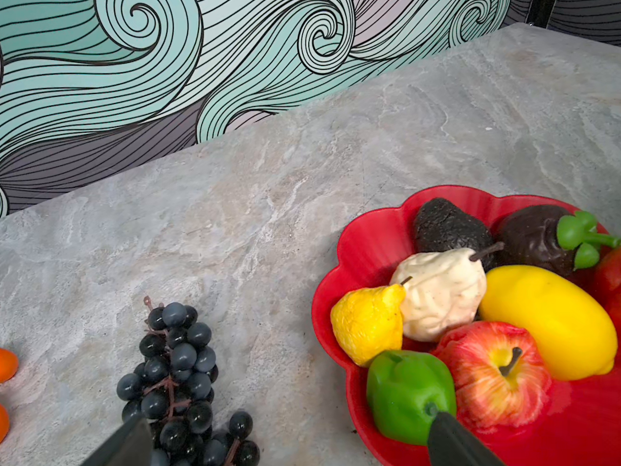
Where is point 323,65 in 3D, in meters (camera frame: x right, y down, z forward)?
(0.022, -0.288, 0.599)

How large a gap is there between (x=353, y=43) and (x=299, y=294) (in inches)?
18.85

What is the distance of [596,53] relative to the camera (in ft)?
1.879

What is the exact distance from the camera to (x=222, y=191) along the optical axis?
18.00 inches

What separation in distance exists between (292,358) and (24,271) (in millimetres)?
391

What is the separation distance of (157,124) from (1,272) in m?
0.301

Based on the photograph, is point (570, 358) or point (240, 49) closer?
point (570, 358)

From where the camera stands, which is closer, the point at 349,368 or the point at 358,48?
the point at 349,368

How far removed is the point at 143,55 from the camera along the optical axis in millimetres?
474

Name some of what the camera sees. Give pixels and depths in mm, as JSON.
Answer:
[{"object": "green lime", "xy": [408, 394], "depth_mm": 177}, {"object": "table", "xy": [283, 169], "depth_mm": 473}]

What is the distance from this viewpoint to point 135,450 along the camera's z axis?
0.078m

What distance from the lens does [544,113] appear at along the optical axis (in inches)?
18.72

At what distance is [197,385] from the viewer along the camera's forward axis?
234 millimetres

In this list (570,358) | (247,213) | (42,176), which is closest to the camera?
(570,358)

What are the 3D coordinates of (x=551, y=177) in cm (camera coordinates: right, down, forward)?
(27.3, -5.9, 38.7)

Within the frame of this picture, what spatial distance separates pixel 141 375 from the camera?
24.4 cm

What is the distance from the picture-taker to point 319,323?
24.6 centimetres

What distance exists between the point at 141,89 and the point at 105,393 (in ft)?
1.375
